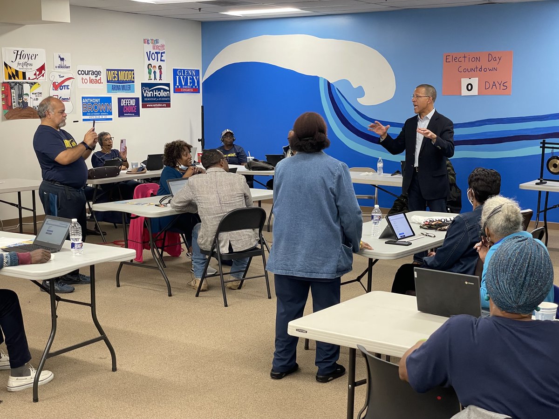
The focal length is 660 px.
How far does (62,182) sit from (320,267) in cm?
293

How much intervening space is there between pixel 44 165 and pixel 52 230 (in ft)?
6.24

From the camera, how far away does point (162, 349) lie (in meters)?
4.29

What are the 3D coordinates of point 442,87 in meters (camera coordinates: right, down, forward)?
(2.26, -1.69, 9.09)

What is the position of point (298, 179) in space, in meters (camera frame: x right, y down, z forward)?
(0.10, -0.16, 3.50)

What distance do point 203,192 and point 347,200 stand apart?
2.12m

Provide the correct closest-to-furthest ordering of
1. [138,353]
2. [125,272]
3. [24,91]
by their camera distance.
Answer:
[138,353] < [125,272] < [24,91]

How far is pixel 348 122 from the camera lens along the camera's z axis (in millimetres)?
9938

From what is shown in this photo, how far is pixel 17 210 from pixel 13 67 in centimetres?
186

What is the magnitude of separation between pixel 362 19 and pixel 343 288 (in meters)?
5.20

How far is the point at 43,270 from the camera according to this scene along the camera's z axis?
333 centimetres

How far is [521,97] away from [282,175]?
19.8 feet

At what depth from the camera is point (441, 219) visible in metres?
5.07

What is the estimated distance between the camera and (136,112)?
1009 centimetres

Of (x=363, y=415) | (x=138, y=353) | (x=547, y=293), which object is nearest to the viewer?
(x=547, y=293)

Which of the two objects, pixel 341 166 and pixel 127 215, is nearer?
pixel 341 166

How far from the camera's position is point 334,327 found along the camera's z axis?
8.48 feet

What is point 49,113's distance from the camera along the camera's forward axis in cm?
541

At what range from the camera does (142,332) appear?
181 inches

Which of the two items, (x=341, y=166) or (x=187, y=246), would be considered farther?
(x=187, y=246)

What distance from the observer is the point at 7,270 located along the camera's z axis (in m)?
3.38

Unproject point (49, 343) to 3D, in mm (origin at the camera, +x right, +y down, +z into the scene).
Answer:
(-1262, 738, 3600)

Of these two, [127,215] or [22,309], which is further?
[127,215]
